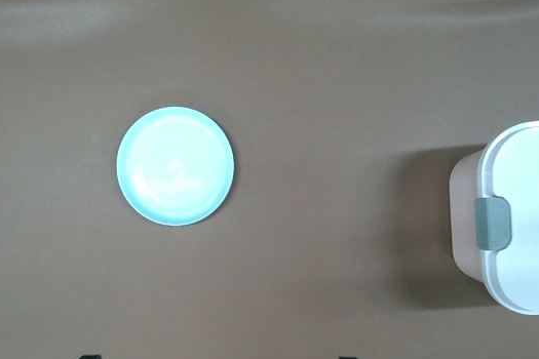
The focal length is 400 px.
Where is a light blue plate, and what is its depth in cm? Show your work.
Location: (176, 162)
Endpoints: (175, 107), (175, 225)
Size in pixels = 225 - 107 = 118 px
Physical size ≈ 18.5 cm
Distance from the camera = focal length · physical size / size in pixels = 400 · 18.5 / 118 = 62.7 cm
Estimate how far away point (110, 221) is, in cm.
65.0
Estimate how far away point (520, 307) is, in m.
0.490
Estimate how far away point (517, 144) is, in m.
0.472
